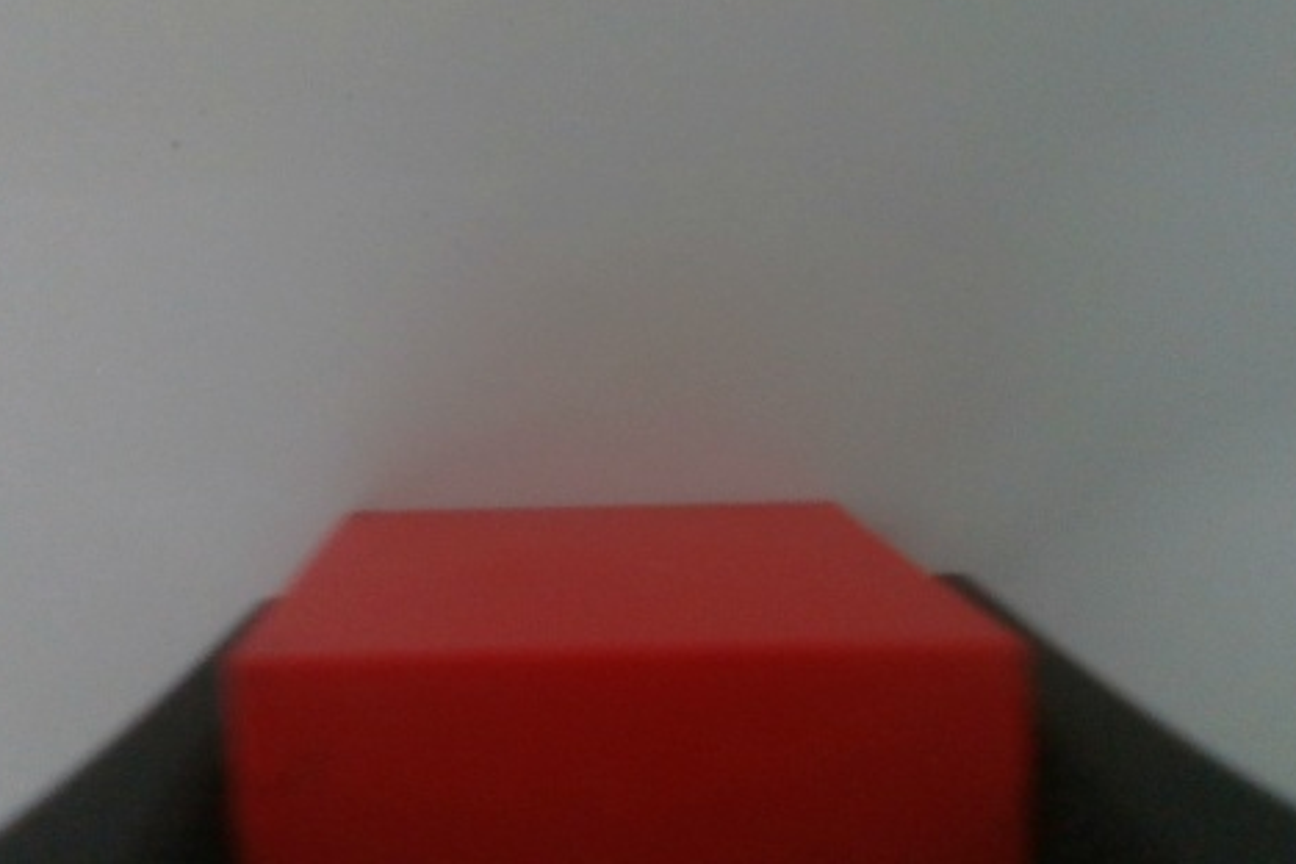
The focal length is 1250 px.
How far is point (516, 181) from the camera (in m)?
0.138
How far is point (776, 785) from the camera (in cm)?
9.1
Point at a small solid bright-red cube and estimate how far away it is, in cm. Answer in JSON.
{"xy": [674, 685], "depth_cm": 9.0}
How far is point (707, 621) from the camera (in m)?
0.097
